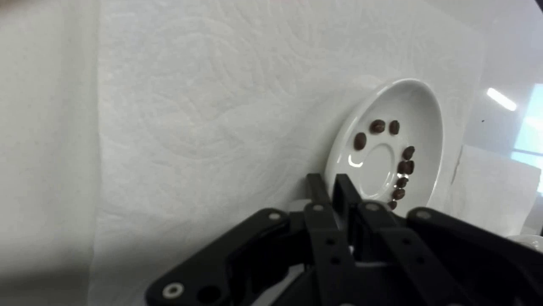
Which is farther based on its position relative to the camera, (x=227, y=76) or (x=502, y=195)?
(x=502, y=195)

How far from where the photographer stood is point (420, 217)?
119 mm

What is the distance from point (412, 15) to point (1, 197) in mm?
215

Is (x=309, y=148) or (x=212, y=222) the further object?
(x=309, y=148)

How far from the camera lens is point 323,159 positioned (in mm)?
171

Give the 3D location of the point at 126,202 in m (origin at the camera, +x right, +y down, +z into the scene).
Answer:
(-0.056, 0.018, 0.117)

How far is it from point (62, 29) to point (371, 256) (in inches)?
4.99

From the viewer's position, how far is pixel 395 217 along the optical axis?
4.88 inches

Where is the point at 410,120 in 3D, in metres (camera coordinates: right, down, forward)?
(0.088, -0.023, 0.200)

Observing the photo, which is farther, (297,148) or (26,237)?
(297,148)

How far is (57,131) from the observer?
0.101 m

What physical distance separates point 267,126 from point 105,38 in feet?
0.237

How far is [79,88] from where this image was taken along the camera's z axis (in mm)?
101

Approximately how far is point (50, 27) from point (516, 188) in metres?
0.466

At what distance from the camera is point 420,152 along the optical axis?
213 mm

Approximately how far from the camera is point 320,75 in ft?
0.514

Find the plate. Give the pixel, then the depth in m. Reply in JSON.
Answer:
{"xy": [426, 106], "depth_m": 0.197}

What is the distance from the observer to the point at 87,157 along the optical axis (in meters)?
0.107
